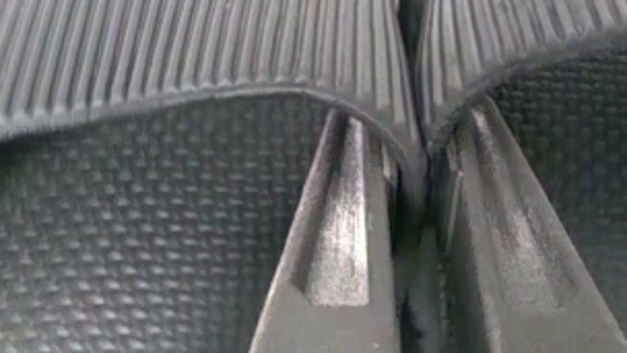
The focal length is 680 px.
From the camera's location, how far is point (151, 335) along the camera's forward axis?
10.9 cm

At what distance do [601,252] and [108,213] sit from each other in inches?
3.30

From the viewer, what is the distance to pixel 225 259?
0.11 m

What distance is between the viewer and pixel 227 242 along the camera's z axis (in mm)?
115

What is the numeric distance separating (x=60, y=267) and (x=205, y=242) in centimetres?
2.3

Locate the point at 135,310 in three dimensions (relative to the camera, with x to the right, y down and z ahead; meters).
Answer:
(-0.028, 0.021, 0.111)

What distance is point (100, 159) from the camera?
120mm

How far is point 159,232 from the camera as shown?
0.12 m

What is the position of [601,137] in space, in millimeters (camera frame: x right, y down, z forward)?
(52, -7, 118)

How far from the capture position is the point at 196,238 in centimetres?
11.6

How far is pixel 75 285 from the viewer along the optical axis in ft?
0.36

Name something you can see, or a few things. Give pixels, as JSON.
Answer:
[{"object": "black slippers", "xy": [120, 54]}]

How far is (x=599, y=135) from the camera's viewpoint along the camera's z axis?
0.12 meters
